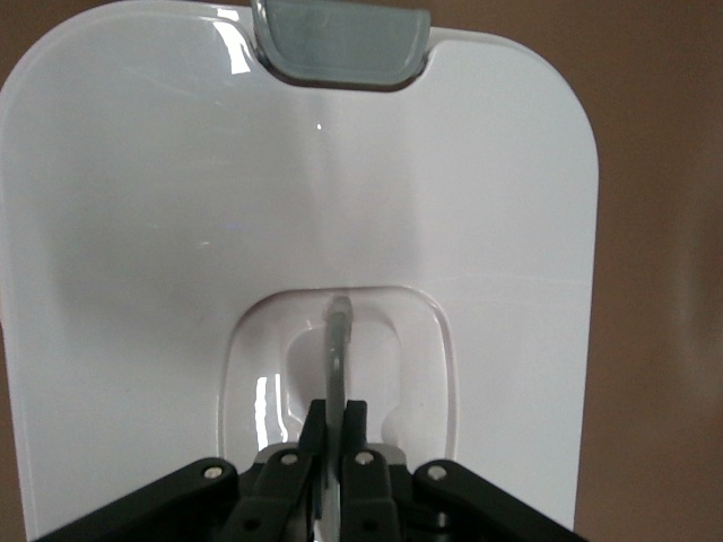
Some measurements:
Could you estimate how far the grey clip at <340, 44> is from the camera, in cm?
14.5 centimetres
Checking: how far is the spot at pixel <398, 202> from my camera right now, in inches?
6.4 inches
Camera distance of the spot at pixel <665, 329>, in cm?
44.6 centimetres
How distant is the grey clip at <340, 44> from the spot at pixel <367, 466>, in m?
0.131 metres
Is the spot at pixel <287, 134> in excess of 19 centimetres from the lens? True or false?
False
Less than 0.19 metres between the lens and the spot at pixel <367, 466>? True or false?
True
